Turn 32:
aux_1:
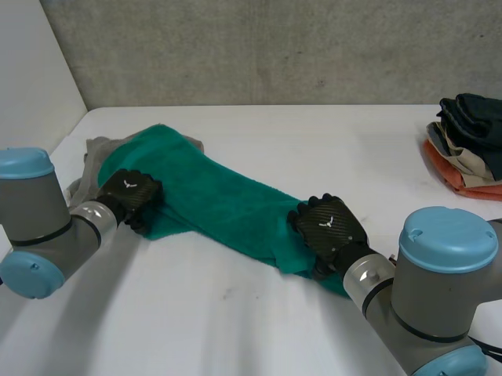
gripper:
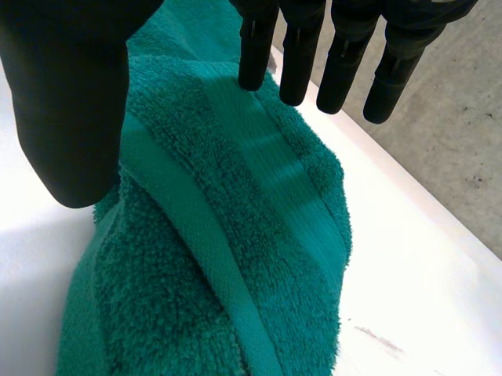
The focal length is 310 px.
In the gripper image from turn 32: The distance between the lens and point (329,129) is 50.5cm.
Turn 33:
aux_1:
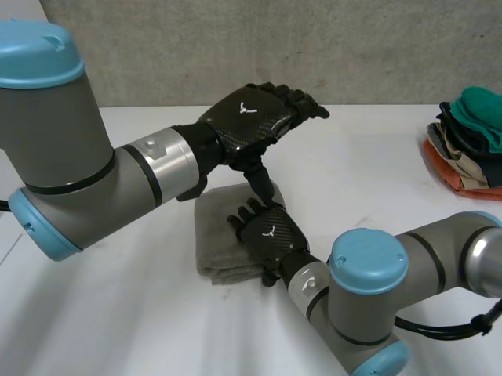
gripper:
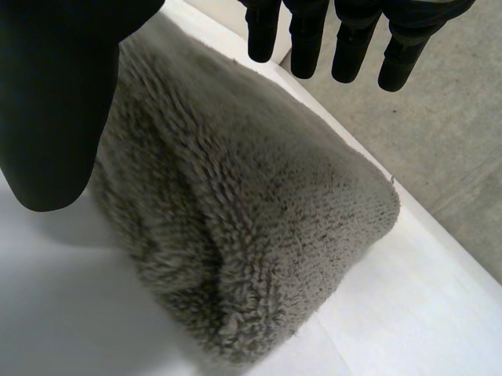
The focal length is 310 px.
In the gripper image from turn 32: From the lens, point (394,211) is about 39.8cm away.
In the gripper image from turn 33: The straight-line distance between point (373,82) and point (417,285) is 57.1cm.
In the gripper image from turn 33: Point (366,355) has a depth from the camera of 15.9cm.
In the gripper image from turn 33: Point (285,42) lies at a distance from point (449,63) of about 41.0cm.
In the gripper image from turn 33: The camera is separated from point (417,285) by 26.4cm.
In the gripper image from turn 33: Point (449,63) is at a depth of 60.9cm.
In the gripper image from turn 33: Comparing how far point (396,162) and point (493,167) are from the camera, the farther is point (396,162).
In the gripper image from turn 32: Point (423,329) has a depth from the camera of 23.9cm.
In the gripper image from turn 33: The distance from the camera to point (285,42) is 84.7cm.
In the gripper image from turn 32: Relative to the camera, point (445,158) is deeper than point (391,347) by 39.6cm.
